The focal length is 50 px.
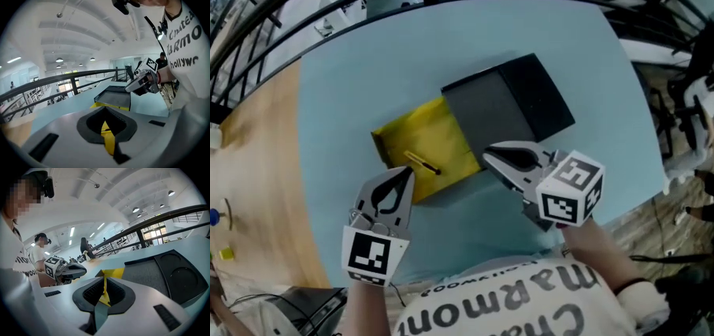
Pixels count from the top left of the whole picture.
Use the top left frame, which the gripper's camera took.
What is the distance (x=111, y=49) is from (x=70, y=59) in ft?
15.89

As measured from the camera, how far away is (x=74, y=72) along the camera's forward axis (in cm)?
63.7

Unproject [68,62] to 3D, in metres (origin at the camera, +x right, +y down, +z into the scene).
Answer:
(-4.386, -2.474, 4.973)

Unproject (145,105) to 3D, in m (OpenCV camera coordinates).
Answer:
(0.268, 0.147, 0.254)

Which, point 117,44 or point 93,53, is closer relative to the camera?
point 117,44

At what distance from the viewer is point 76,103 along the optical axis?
376 mm

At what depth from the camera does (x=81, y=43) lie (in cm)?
327.3

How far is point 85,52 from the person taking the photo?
4.84m

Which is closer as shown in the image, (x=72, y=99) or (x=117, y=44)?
(x=72, y=99)

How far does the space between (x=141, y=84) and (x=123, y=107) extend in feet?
0.46

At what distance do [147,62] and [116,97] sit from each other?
0.25m

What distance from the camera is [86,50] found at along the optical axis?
4.58 m

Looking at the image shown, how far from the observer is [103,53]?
4899 millimetres

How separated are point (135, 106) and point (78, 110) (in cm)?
39.0

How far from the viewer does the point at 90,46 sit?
159.19 inches

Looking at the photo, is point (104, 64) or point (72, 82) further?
point (104, 64)

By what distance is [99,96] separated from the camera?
1.091ft
